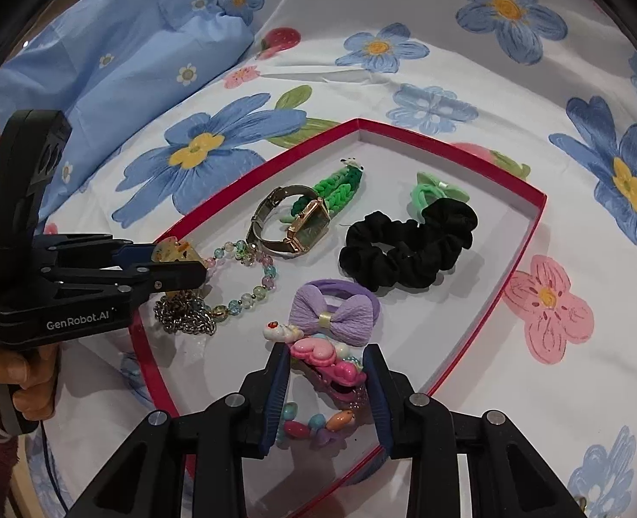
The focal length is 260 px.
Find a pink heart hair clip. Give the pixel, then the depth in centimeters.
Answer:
[331, 365], 11.2 centimeters

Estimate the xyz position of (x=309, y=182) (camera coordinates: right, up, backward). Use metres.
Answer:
(-0.008, 0.069, -0.233)

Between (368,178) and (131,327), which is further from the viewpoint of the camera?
(368,178)

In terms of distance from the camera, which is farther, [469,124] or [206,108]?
[206,108]

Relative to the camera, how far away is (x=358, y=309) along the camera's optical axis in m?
0.13

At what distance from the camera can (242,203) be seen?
22.4 cm

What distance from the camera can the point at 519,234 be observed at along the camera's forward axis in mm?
161

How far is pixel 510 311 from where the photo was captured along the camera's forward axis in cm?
13.0

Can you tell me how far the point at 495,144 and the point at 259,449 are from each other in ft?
1.03

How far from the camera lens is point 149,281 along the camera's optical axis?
4.98 inches

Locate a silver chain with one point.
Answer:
(185,316)

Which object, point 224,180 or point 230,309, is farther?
point 224,180

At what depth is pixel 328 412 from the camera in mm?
114

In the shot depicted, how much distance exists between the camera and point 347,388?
0.11 metres

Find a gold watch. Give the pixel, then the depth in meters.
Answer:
(310, 228), 0.183 meters

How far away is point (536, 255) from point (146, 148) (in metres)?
0.53

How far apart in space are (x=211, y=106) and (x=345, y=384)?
47.4 cm

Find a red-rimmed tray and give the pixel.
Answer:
[469, 297]

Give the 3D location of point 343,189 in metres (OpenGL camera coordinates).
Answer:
(0.020, 0.056, -0.208)

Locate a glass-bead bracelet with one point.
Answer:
(254, 271)

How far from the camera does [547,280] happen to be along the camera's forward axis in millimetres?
135

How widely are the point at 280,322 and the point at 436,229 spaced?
0.362 ft

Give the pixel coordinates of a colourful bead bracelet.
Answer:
[314, 425]
